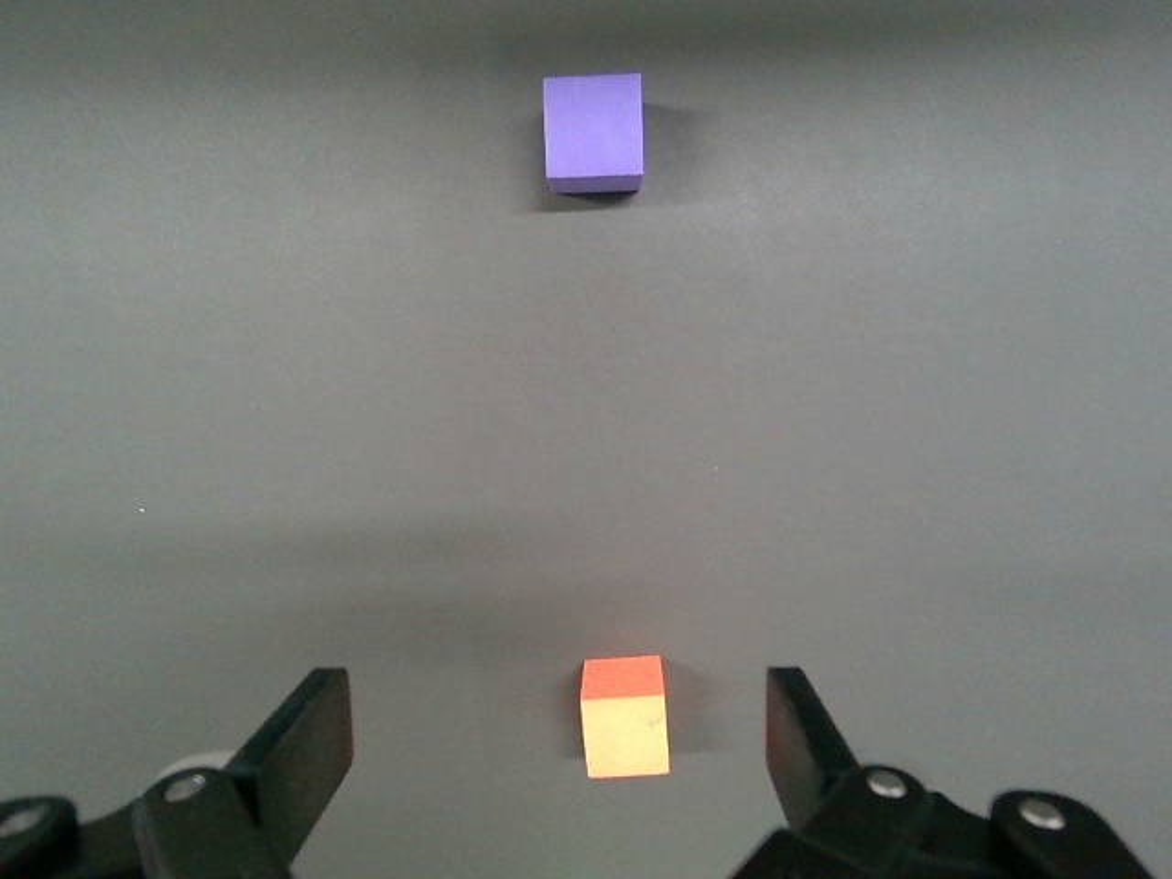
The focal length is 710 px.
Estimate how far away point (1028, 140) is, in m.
0.481
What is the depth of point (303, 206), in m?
0.507
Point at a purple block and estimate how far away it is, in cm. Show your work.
Location: (592, 110)
Edges: (544, 133), (641, 133)
Apparent span = 641 - 544 = 97 px
Real span: about 6.1 cm
Depth = focal length * real span / apparent span = 710 * 6.1 / 97 = 44.6 cm
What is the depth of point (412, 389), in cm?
52.7
